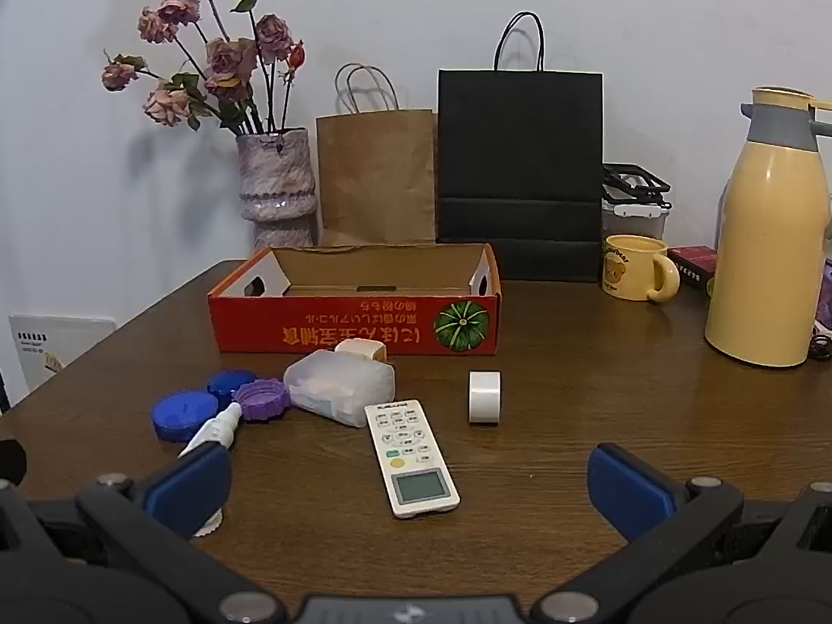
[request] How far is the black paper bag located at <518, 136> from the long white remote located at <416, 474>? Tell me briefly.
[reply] It's about 572mm.
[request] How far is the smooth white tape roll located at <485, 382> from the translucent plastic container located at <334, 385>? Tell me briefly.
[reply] It's about 129mm.
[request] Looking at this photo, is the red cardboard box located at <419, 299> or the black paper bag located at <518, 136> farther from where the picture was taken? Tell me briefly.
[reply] The black paper bag is deeper.
